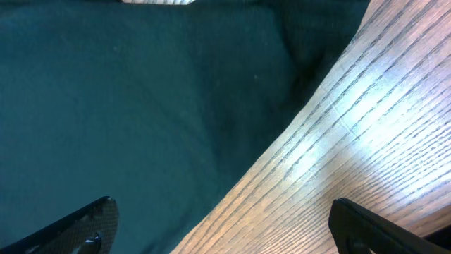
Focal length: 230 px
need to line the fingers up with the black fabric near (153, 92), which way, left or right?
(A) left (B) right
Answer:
A
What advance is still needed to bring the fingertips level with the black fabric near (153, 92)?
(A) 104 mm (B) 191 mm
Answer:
A
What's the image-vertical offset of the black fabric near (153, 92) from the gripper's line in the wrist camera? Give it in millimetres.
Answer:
Up by 20 mm.
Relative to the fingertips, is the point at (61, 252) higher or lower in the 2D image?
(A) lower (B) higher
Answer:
A
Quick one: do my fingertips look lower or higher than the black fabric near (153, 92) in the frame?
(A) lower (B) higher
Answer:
A
